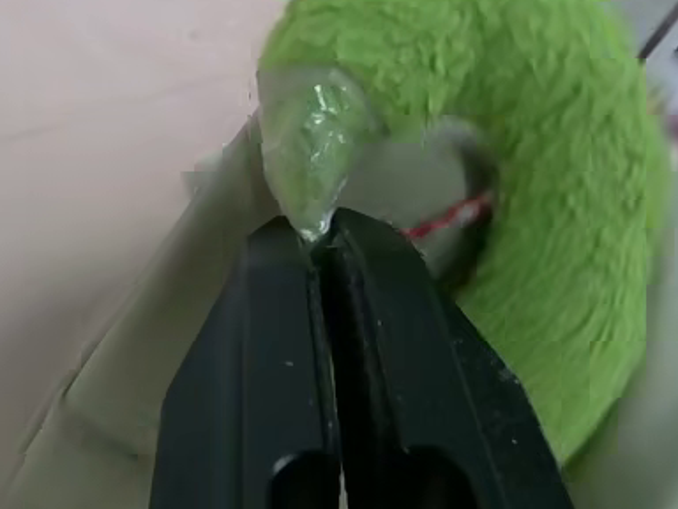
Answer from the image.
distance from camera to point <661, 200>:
10.2 cm
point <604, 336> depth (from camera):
10.2 cm
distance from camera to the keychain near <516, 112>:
9.8 cm
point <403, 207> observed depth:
10.1 cm
